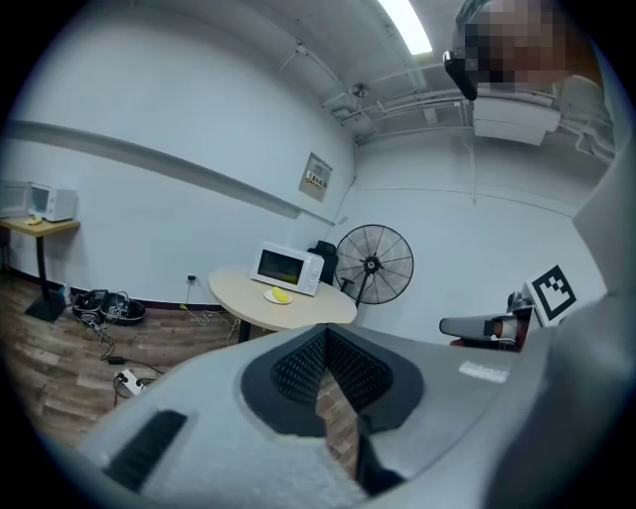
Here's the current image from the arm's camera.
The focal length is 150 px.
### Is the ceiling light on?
Yes, it's lit.

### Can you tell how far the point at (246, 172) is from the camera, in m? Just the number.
1.32

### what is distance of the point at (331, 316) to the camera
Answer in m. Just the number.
0.75

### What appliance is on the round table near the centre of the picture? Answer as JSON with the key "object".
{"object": "microwave"}

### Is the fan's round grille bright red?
No, it's dark, close to black.

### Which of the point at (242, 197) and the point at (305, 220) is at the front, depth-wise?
point at (242, 197)

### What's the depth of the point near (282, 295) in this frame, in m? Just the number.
0.75

